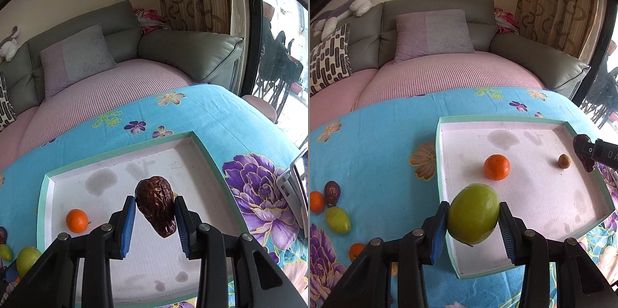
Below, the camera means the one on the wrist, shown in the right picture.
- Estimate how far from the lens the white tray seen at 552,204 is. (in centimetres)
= 18.1
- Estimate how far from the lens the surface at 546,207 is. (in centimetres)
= 17.8
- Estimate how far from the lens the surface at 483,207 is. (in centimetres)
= 9.2
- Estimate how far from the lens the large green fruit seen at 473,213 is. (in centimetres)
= 8.9
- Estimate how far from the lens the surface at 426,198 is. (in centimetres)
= 18.1
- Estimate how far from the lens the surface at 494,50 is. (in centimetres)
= 73.8
